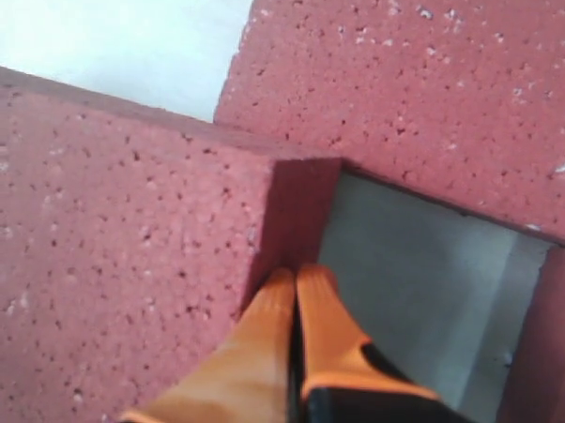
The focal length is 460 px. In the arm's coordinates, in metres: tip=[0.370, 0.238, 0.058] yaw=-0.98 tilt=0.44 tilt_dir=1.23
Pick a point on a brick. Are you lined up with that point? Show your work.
Brick: pixel (146, 217)
Where the gripper would land: (343, 255)
Offset right in the image ≈ -0.032 m
Offset up in the image ≈ 0.023 m
Image right, in the arm's axes = (cos(yaw), sin(yaw)) = (cos(-0.98), sin(-0.98)) = (0.557, -0.830)
Image up, in the arm's axes = (-sin(yaw), cos(yaw)) = (0.830, 0.557)
Move = offset right * image right + offset up * image up = -0.032 * (0.557, -0.830) + 0.023 * (0.830, 0.557) = (0.001, 0.039) m
Goal = tip + move = (0.370, 0.238) + (0.001, 0.039) = (0.371, 0.277) m
Length of the move = sqrt(0.001^2 + 0.039^2) = 0.039 m
Lined up (within 0.02 m)? 0.039 >= 0.02, so no
